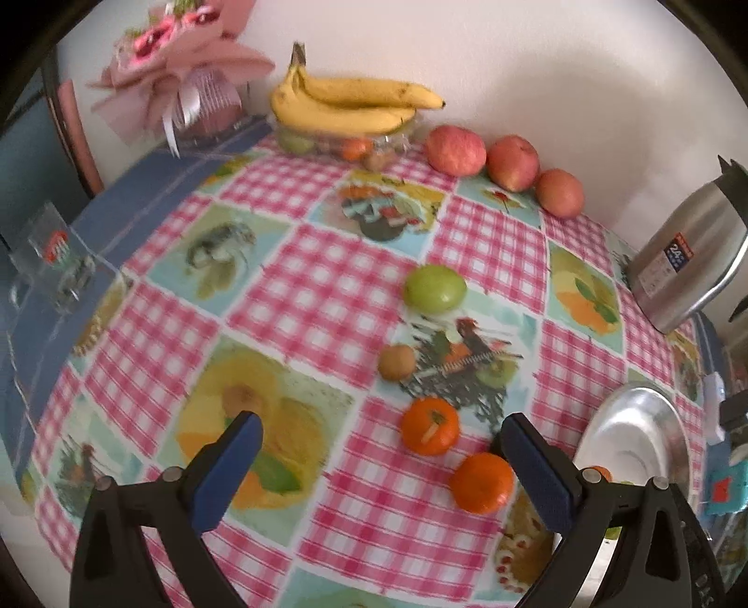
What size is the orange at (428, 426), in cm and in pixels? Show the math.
Real size ≈ 3.5 cm
Edges: (400, 426), (459, 426)
Apparent size = 459 - 400 = 59 px
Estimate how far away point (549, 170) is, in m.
0.300
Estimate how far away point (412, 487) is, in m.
0.167
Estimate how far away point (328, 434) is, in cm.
17.9
